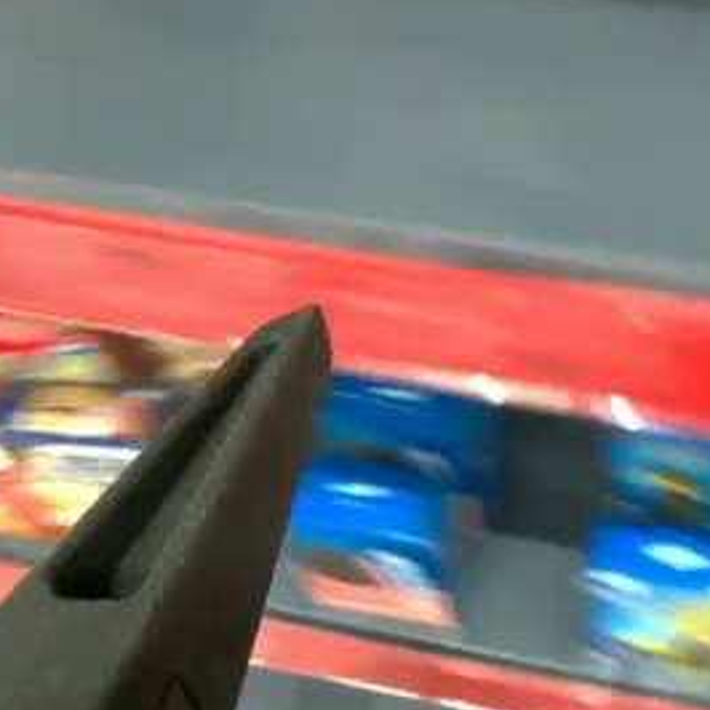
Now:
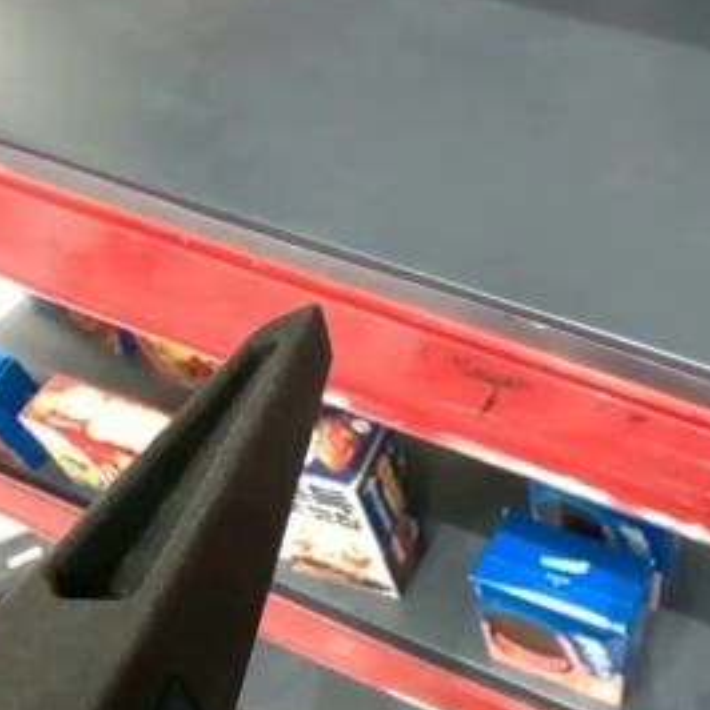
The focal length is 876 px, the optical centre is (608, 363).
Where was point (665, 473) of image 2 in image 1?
[371, 324]
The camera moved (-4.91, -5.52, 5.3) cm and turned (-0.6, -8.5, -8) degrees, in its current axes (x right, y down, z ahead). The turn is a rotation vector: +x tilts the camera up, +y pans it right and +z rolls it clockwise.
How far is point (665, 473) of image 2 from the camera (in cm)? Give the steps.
Match in image 1: (371, 324)
Lens distortion: small
Corrected for the turn = (371, 324) rotated by (0.6, 8.5, 8) degrees = (514, 293)
Disparity in y = 293 - 473 = -180 px
Pixels from centre = 293 - 363 = -70 px
Depth = (focal length · move down - pixels from centre · move ahead) / disparity = (876 · (-5.52) - (-70) · 5.3) / (-180) = (-4835.52 - (-371)) / (-180) = -4464.52 / (-180) = 24.8 cm
